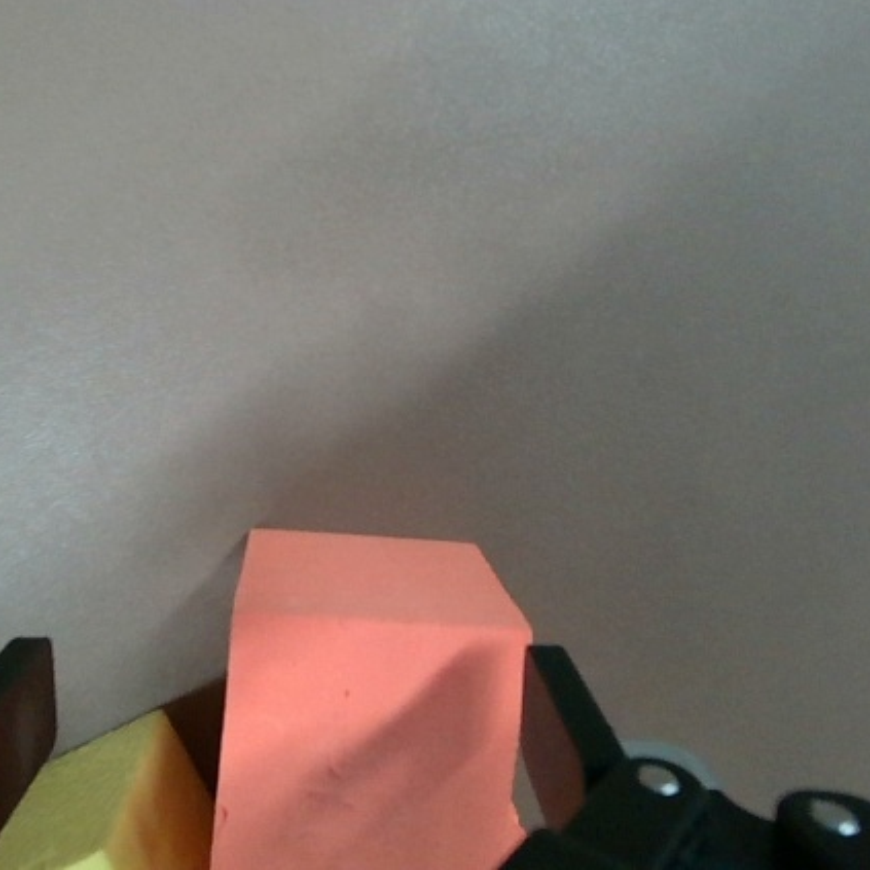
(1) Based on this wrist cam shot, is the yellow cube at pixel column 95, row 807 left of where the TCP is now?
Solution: yes
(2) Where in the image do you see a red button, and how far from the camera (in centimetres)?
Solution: I don't see any red button in this image.
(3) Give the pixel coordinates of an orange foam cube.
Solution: column 365, row 704
